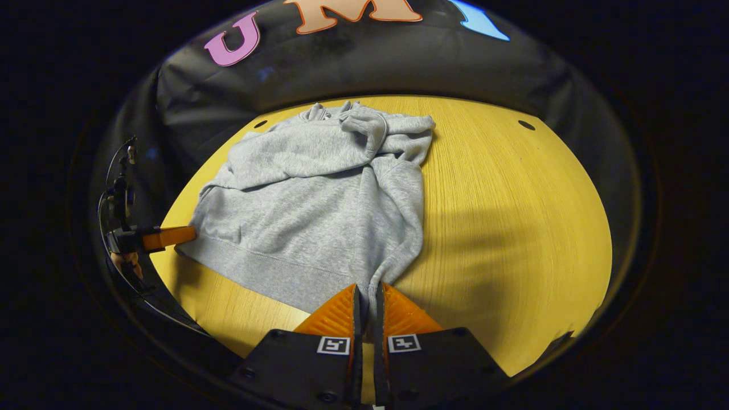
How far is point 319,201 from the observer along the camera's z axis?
215 millimetres

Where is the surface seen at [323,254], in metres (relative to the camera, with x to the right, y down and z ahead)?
(-0.041, 0.051, 0.172)

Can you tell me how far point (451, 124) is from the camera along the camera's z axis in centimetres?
32.5

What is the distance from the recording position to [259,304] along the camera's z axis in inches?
5.86

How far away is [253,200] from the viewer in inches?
9.53

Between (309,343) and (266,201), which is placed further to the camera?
(266,201)

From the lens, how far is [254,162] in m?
0.257

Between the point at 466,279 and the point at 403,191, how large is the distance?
0.125 metres

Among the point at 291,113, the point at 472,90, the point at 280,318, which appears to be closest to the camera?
the point at 280,318

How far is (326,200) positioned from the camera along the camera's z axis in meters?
0.216

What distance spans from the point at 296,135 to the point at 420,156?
18.9 centimetres

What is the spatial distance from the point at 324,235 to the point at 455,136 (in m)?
0.307

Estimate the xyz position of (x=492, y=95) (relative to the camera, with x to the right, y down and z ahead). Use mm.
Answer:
(397, -404, 356)

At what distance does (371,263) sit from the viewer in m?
0.147

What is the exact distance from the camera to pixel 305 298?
14.5cm

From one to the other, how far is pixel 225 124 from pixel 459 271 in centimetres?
91.3

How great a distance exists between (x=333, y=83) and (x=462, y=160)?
1.608ft

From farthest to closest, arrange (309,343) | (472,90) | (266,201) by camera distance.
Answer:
1. (472,90)
2. (266,201)
3. (309,343)

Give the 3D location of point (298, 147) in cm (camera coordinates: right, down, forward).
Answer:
(-10.0, -10.5, 24.8)

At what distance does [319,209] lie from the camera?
210 mm

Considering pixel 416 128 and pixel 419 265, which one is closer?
pixel 419 265

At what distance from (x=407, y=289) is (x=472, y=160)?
0.241m

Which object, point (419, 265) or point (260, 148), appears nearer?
point (419, 265)
